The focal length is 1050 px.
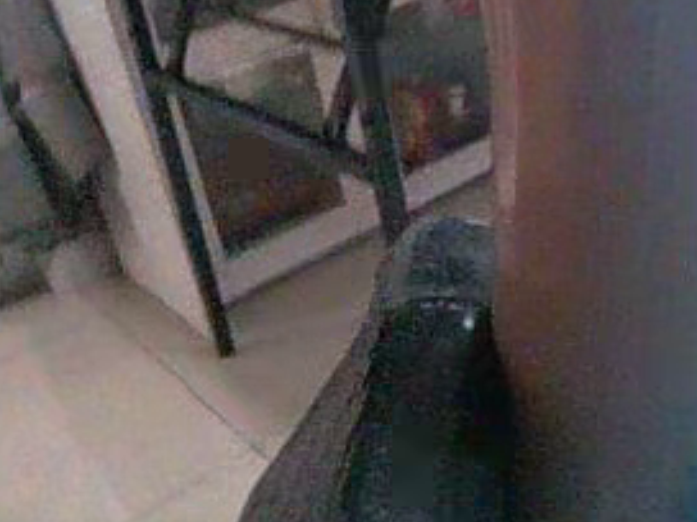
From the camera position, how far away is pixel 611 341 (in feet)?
0.200

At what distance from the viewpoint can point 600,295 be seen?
0.196 ft

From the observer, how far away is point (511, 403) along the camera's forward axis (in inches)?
2.70

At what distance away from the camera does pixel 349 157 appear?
99.5 cm

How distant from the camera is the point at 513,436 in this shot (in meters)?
0.068

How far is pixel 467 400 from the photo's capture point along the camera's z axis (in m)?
0.065

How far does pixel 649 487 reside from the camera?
67 mm

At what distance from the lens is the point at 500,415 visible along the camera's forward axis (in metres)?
0.067

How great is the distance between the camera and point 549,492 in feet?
0.232
